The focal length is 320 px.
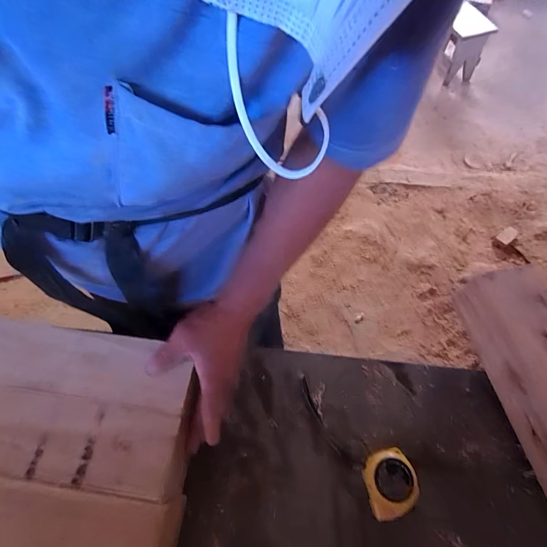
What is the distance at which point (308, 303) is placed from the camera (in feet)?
4.282

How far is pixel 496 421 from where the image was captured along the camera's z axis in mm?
404

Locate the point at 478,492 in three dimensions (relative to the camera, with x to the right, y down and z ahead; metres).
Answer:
(0.236, 0.252, 0.372)

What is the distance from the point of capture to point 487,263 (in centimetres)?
139.3

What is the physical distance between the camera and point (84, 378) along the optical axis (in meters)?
0.362

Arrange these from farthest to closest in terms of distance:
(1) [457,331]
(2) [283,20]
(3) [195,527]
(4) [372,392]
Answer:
(1) [457,331], (4) [372,392], (3) [195,527], (2) [283,20]

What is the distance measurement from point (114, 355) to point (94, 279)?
0.113 metres

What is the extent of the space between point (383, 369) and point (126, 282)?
0.338m

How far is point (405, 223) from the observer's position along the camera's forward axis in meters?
1.509

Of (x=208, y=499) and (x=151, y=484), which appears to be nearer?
(x=151, y=484)

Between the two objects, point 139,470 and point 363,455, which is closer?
point 139,470

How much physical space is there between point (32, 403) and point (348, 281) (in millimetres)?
1160

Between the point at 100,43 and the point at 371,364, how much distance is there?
1.400 ft

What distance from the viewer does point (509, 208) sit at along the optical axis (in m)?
1.590

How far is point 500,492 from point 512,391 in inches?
4.49

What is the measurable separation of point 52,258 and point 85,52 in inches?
7.19

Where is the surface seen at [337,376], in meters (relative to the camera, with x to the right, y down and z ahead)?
(0.086, 0.138, 0.429)

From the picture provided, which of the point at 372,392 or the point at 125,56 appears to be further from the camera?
the point at 372,392

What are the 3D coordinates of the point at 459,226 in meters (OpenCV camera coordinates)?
(0.871, -0.221, 1.514)

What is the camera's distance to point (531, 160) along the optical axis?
1751mm

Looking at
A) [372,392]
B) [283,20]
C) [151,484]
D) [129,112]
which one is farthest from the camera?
[372,392]

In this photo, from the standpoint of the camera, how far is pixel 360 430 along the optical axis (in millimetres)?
401

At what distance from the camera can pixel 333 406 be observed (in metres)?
0.413
